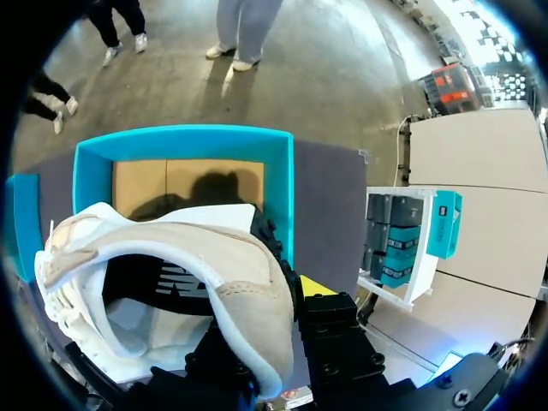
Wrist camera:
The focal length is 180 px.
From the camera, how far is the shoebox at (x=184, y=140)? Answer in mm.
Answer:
Roughly 228 mm.
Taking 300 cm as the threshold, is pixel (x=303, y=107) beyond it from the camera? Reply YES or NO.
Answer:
NO.
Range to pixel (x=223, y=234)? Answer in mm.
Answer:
The camera is 87 mm from pixel (x=223, y=234).
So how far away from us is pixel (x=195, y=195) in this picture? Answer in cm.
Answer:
Somewhere near 33.1 cm.
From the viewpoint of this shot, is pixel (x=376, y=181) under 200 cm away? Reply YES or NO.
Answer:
YES.
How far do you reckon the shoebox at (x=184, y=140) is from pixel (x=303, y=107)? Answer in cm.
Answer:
Roughly 128.2 cm.
